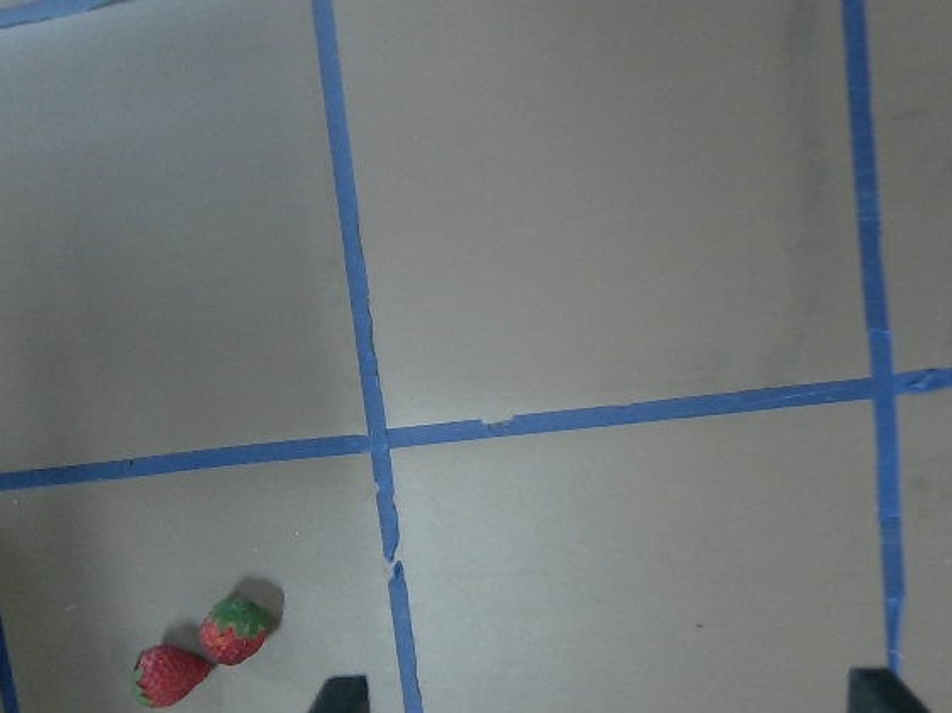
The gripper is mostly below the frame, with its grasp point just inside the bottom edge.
Centering the tool tip on the strawberry at (166, 673) calls for a sideways translation of 20.8cm left.
The strawberry at (166, 673) lies ahead of the gripper tips, along the gripper axis, by 23.0cm.
